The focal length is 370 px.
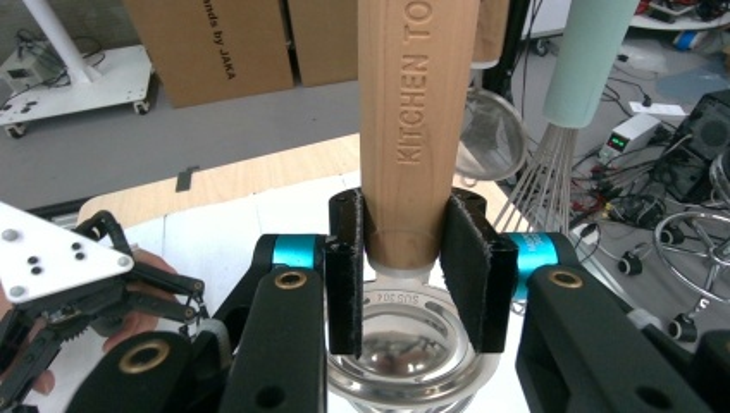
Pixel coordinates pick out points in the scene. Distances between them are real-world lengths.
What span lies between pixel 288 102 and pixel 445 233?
6.039 feet

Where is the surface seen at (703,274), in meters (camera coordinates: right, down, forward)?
(0.984, 0.197, 1.078)

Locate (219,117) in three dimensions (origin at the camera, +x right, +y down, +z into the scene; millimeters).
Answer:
(-683, -419, 1755)

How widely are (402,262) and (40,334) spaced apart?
27.8 cm

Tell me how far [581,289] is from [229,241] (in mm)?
461

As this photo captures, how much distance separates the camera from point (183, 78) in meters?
1.729

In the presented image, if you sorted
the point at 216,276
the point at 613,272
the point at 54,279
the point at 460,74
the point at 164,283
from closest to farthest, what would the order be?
1. the point at 460,74
2. the point at 54,279
3. the point at 164,283
4. the point at 216,276
5. the point at 613,272

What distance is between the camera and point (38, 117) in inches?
66.07

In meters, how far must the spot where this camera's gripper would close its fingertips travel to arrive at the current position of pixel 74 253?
0.238

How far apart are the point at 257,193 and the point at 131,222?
0.182m

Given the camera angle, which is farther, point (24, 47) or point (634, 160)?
point (24, 47)

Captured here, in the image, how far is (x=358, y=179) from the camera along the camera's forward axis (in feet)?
1.774

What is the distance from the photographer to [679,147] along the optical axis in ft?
4.139

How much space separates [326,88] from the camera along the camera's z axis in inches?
74.87

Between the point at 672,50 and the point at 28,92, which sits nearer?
the point at 28,92

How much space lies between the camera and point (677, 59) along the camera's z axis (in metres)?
1.966

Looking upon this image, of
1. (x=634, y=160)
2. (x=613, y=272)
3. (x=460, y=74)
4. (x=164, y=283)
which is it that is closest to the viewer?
(x=460, y=74)

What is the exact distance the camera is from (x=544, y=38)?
2.063 metres

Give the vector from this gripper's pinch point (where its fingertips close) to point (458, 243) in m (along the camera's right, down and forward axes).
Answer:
(0.014, 0.001, -0.021)

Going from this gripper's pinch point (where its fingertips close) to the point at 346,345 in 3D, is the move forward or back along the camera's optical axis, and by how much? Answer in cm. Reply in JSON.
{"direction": "back", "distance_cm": 3.2}

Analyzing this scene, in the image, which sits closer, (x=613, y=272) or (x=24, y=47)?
(x=613, y=272)

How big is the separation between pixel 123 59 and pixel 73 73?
272 mm

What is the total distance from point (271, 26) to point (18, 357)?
1721 mm

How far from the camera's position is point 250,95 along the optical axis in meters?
1.878

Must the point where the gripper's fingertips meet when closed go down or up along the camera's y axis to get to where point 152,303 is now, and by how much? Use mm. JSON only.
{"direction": "down", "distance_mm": 65}

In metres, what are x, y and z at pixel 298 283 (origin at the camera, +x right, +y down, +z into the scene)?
(-0.012, 0.014, 0.067)

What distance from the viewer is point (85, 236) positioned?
25.8 centimetres
